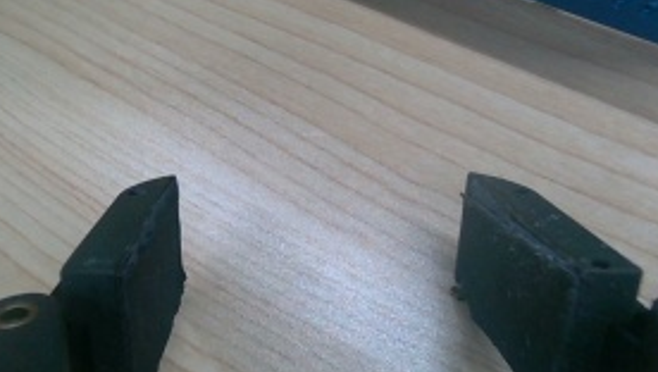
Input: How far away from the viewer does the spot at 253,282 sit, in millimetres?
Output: 114 mm.
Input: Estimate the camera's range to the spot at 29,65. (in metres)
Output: 0.147 m.
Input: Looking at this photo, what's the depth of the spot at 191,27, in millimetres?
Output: 153 mm.
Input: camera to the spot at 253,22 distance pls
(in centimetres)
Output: 15.4 cm.
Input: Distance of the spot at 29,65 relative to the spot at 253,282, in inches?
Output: 3.9 in.
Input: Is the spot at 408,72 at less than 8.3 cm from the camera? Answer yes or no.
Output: No.
